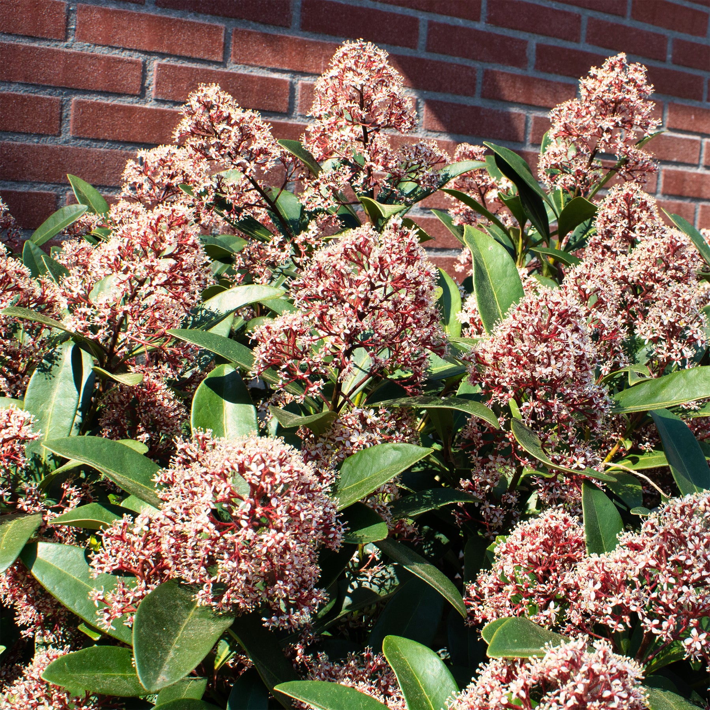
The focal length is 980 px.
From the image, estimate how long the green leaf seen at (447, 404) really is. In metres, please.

Approx. 0.083 m.

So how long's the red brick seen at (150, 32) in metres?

Approx. 0.199 m.

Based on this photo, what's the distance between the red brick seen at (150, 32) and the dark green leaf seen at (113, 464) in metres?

Approx. 0.849 m.

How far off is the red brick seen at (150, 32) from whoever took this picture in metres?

Approx. 1.317 m.

